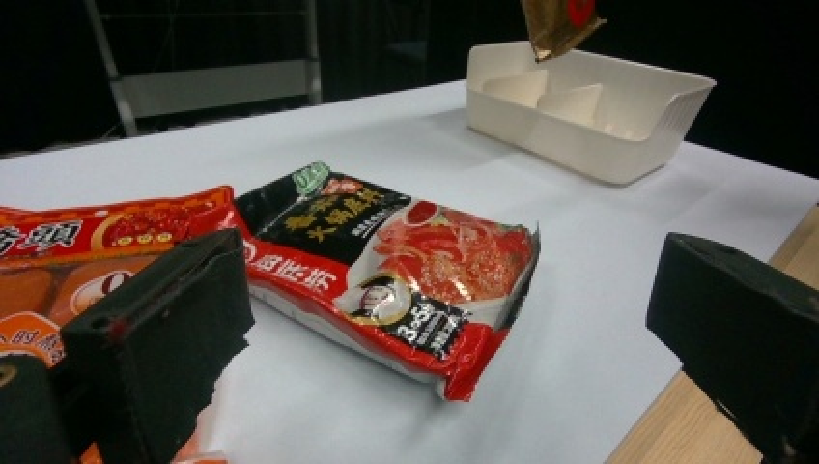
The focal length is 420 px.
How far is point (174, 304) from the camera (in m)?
0.06
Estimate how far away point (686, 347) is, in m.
0.08
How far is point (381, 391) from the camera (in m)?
0.20
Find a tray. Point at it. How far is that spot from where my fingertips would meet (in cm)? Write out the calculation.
Where the fingertips would meet: pixel (447, 256), depth ~ 11.2 cm
Tray: pixel (599, 145), depth ~ 39.7 cm
Forward = object depth - fingertip depth = 39.7 - 11.2 = 28.5 cm
Right of the fingertips ~ 17.2 cm
Down from the fingertips ~ -8.8 cm
Distance = sqrt(forward**2 + right**2 + down**2) = sqrt(28.5**2 + 17.2**2 + (-8.8)**2) = 34.4 cm
